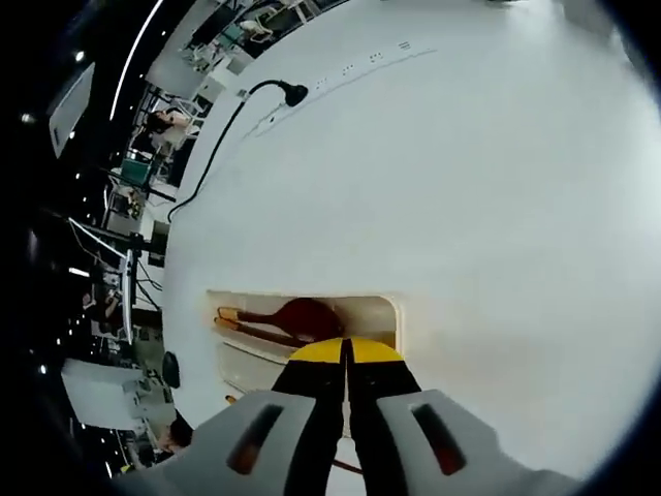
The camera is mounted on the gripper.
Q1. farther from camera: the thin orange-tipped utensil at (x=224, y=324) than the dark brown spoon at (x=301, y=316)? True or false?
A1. true

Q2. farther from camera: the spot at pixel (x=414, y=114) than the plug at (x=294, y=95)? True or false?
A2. false

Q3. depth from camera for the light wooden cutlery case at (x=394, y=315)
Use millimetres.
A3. 136 millimetres

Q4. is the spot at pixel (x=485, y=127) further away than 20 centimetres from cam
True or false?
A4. false

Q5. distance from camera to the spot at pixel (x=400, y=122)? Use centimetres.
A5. 17.1 centimetres

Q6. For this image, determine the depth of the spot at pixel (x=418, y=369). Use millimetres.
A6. 121 millimetres

